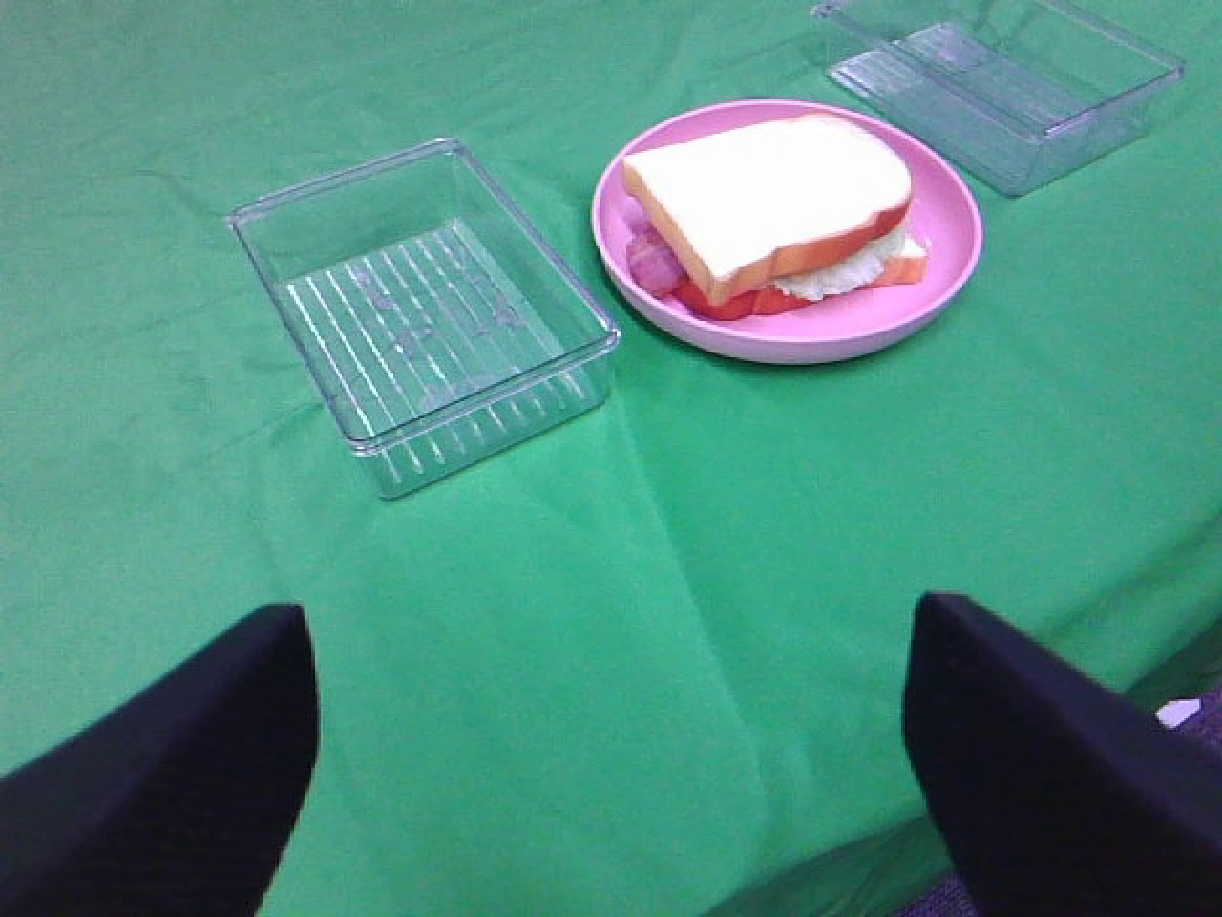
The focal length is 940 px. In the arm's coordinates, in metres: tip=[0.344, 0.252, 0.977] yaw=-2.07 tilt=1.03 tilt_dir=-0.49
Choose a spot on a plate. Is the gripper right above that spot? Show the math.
Plate: at (938, 283)
Spot straight below the gripper: below the image
Gap right in the image ≈ 0.179 m
Gap up in the image ≈ 0.319 m
Image right, in the arm's axes = (cos(yaw), sin(yaw)) = (cos(-2.07), sin(-2.07)) = (-0.479, -0.878)
Image up, in the arm's axes = (-sin(yaw), cos(yaw)) = (0.878, -0.479)
Move = gap right × image right + gap up × image up = 0.179 × (-0.479, -0.878) + 0.319 × (0.878, -0.479) = (0.194, -0.310) m
Target = tip + move = (0.344, 0.252) + (0.194, -0.310) = (0.538, -0.058) m
Length of the move = √(0.194² + (-0.310)²) = 0.366 m
Lined up (within 0.02 m)? 0.366 ≥ 0.02, so no
